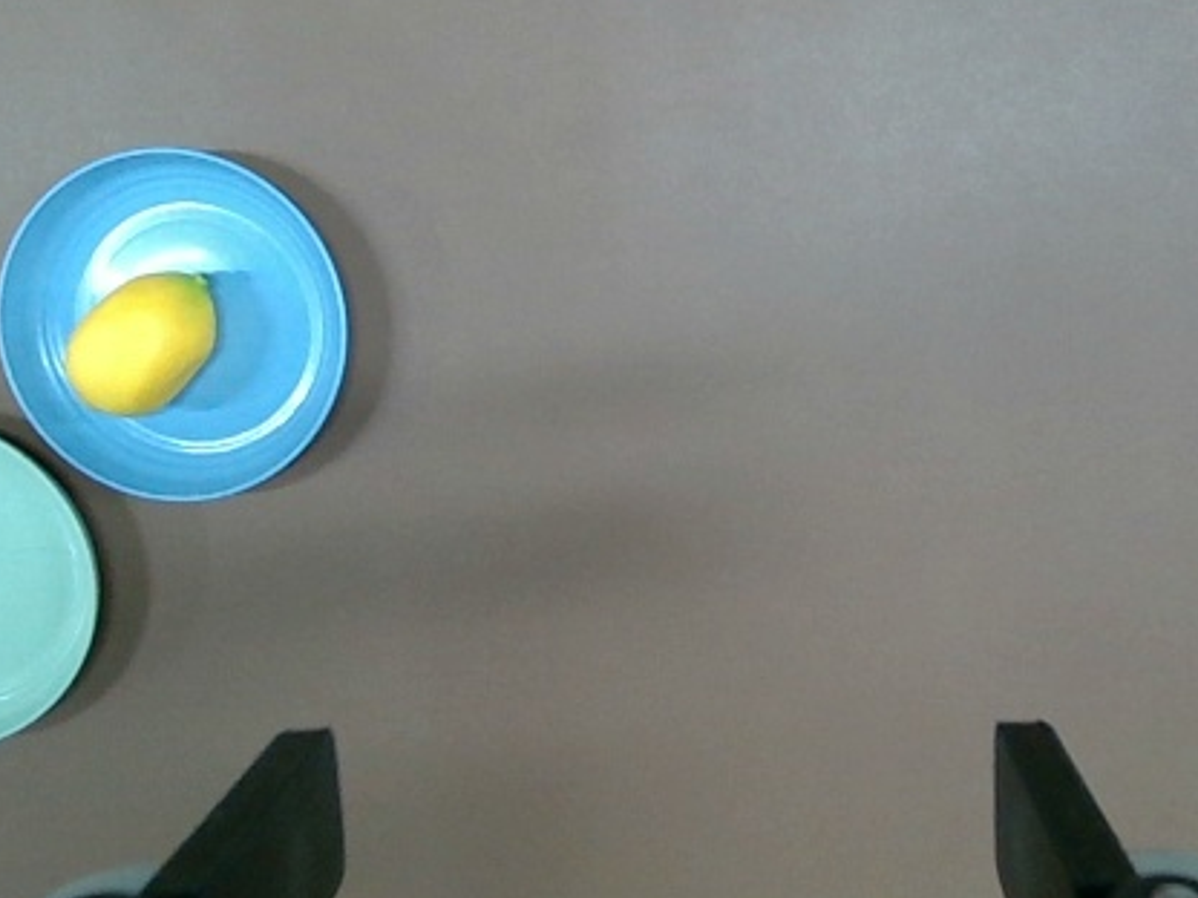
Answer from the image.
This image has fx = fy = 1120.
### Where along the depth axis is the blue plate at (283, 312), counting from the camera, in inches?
25 inches

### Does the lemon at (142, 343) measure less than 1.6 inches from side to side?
No

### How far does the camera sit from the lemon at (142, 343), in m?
0.58 metres

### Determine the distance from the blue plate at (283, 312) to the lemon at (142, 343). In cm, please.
8 centimetres

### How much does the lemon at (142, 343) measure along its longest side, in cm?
9 centimetres

